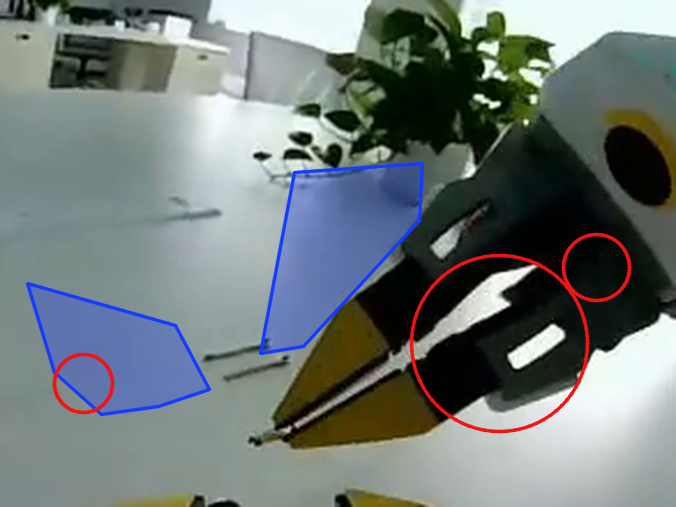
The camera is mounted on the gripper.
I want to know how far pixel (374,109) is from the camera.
0.763 metres
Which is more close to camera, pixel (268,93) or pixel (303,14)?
pixel (268,93)
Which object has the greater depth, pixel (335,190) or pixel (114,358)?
pixel (335,190)
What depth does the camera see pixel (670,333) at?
0.771 metres
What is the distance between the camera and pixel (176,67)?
2.960 metres
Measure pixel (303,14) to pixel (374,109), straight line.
2.994 metres
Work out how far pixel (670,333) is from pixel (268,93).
1.408 metres
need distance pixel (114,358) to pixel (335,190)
0.516 metres
